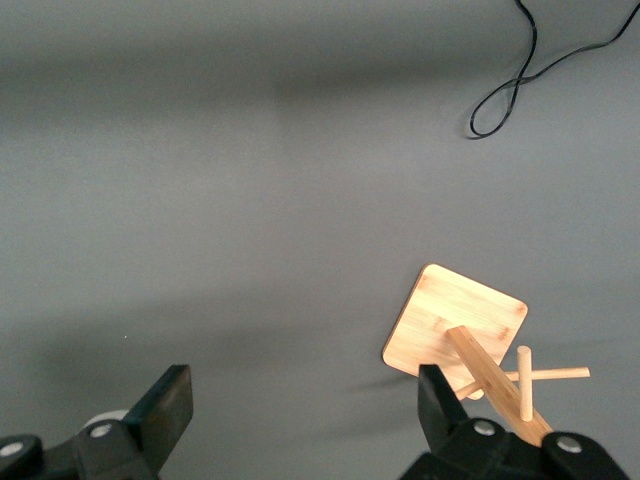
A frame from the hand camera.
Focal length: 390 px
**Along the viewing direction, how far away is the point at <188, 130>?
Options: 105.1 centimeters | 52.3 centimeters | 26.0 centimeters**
52.3 centimeters

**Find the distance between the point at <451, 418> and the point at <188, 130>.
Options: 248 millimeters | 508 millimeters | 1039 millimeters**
508 millimeters

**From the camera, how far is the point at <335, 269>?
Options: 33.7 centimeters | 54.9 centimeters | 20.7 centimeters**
54.9 centimeters

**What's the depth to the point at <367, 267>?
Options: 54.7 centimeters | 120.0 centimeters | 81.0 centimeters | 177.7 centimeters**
54.7 centimeters

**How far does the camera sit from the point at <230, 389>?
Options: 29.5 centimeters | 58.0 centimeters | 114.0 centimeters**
58.0 centimeters

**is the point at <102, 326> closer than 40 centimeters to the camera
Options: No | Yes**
No

